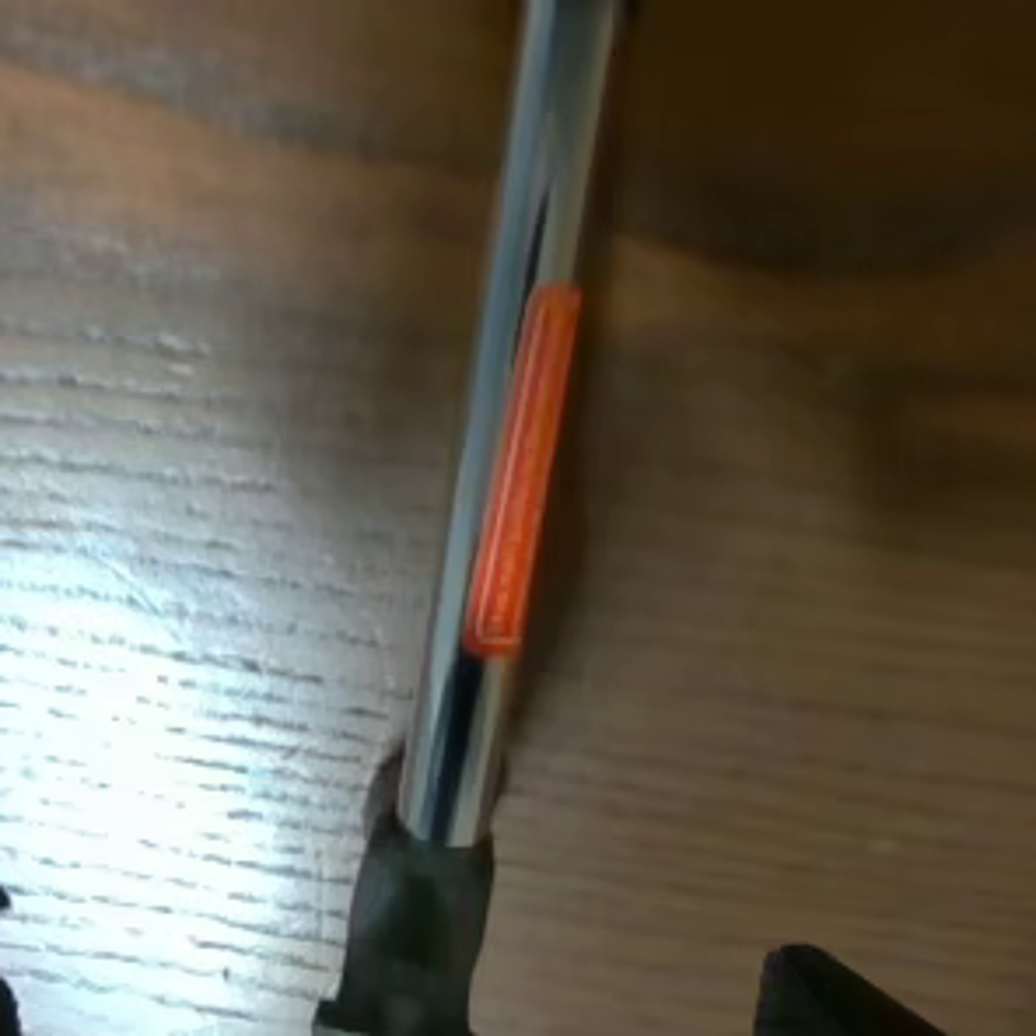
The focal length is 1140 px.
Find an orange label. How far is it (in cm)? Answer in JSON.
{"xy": [554, 302], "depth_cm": 10.2}
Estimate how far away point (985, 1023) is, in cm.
16.2
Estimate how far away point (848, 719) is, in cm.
14.4
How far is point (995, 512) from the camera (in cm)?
13.3
